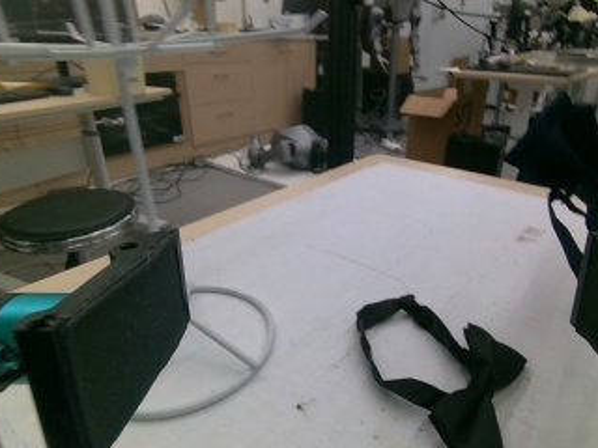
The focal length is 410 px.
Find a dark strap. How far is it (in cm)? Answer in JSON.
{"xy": [462, 419], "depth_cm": 22.5}
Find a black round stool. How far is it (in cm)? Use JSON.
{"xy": [70, 219], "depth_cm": 101.0}
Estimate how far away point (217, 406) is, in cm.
25.3
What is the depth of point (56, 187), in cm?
212.2
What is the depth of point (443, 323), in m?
0.303
